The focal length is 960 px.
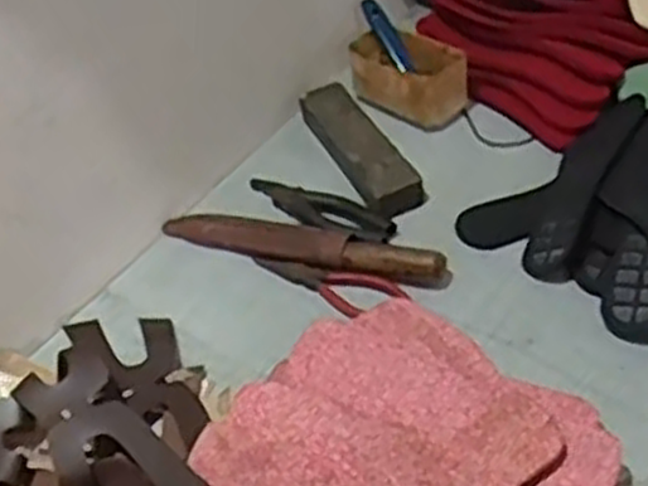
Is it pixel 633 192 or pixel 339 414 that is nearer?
pixel 339 414

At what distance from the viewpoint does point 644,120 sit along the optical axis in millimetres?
928

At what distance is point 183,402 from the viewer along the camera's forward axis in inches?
30.83

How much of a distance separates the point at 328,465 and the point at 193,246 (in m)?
0.32

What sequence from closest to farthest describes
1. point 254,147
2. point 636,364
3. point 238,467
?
point 238,467, point 636,364, point 254,147

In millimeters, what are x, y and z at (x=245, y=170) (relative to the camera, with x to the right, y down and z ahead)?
(-83, -76, 1021)

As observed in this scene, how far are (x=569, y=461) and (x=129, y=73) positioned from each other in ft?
1.60

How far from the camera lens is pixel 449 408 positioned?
2.349 feet

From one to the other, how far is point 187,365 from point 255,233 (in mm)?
152

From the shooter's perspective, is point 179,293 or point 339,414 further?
point 179,293

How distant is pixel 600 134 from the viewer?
0.94m

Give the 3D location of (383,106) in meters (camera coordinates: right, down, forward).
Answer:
(0.064, -0.145, 1.031)

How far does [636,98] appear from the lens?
95.4cm

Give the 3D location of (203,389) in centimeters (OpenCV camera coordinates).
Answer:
(-10.0, 12.2, 79.2)

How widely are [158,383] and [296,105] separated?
1.194 ft

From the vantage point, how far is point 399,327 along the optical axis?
77.8cm

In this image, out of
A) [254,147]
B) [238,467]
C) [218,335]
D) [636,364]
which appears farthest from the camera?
[254,147]

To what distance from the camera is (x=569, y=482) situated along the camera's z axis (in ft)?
2.18

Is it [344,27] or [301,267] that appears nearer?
[301,267]

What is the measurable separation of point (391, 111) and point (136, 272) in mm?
319

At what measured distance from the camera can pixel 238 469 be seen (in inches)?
26.95

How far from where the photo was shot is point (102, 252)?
0.90 metres

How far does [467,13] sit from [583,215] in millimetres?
312
